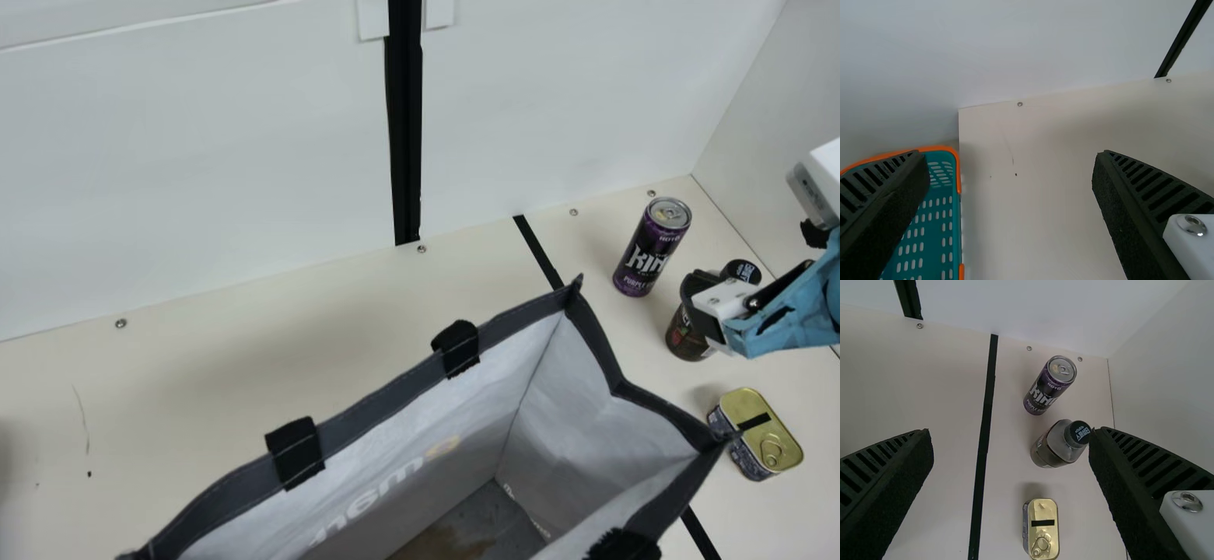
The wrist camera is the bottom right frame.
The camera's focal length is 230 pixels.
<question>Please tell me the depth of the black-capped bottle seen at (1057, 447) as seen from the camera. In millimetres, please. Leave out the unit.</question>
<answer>369</answer>
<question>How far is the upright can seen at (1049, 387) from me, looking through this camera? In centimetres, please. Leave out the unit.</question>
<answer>40.1</answer>
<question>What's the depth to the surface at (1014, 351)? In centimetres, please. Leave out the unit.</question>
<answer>56.1</answer>
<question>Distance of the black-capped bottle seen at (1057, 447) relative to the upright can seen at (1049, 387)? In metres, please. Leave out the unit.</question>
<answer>0.107</answer>
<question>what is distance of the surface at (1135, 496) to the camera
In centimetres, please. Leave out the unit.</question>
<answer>7.0</answer>
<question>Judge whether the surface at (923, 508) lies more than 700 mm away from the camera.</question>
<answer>No.</answer>
